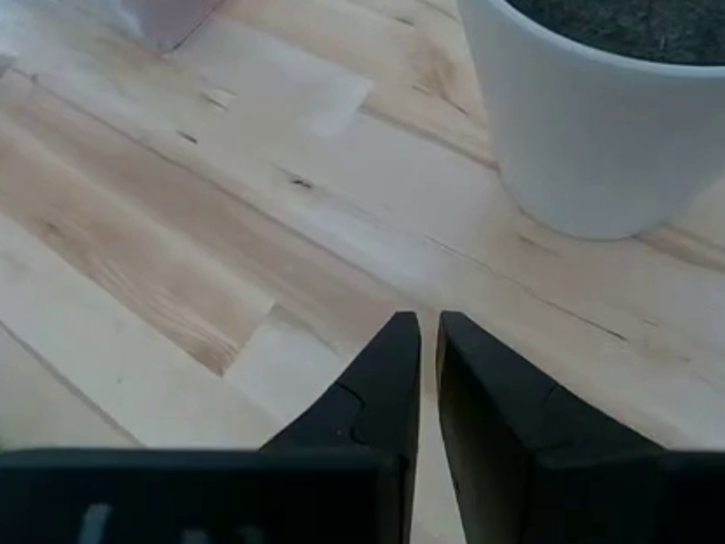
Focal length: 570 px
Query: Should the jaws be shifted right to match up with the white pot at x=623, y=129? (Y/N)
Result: Y
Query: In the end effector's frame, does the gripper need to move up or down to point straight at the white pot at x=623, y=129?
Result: Up.
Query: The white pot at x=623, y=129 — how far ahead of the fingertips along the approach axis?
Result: Roughly 2.7 inches.
